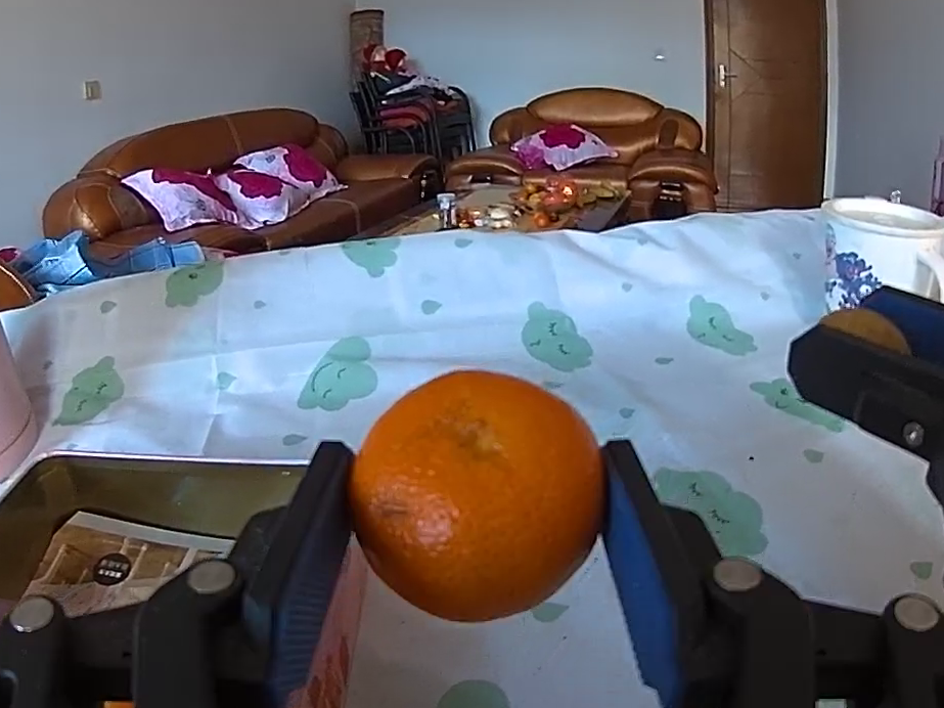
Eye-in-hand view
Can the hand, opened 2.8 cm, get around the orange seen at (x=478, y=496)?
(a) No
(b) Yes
(a)
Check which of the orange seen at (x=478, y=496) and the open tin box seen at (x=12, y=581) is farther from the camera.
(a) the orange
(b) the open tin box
(b)
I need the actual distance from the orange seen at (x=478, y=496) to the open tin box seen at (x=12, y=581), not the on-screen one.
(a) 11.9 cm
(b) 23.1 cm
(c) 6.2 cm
(b)
